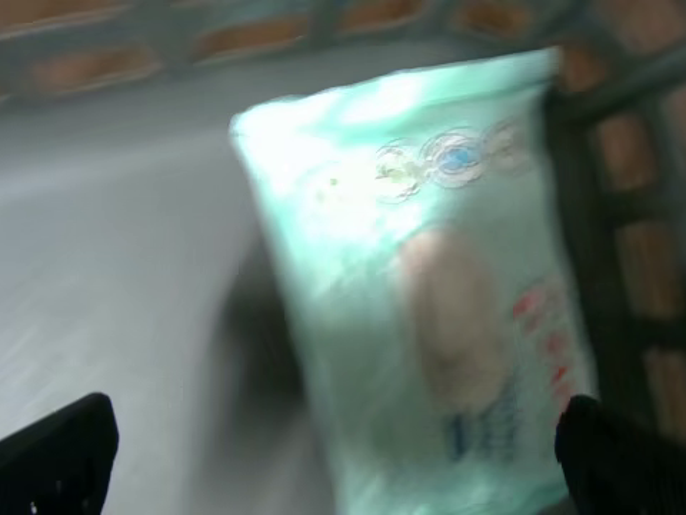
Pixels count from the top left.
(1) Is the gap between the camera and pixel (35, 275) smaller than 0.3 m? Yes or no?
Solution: yes
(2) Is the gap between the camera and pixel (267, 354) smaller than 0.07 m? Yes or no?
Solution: no
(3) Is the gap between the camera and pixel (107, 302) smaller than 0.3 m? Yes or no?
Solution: yes
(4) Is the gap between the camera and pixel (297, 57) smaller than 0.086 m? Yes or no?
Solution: no
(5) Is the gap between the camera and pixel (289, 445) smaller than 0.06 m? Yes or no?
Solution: no
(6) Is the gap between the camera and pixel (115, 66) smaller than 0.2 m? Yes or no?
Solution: yes
